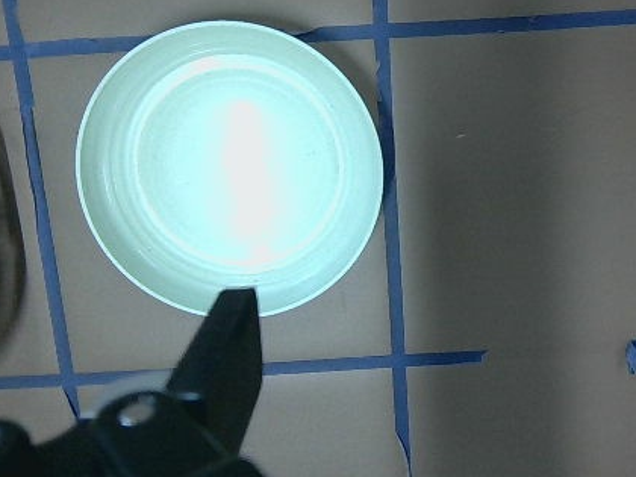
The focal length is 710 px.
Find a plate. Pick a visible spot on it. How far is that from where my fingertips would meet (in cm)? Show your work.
Where the fingertips would meet: at (470, 306), depth ≈ 15.9 cm
Plate: at (230, 168), depth ≈ 47.7 cm
Forward = object depth − fingertip depth = 47.7 − 15.9 = 31.8 cm
Right of the fingertips ≈ -13.8 cm
Down from the fingertips ≈ -1.6 cm
Distance = √(forward² + right² + down²) = √(31.8² + (-13.8)² + (-1.6)²) = 34.7 cm
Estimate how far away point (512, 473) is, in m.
0.536
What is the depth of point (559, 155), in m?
0.487
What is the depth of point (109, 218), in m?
0.468
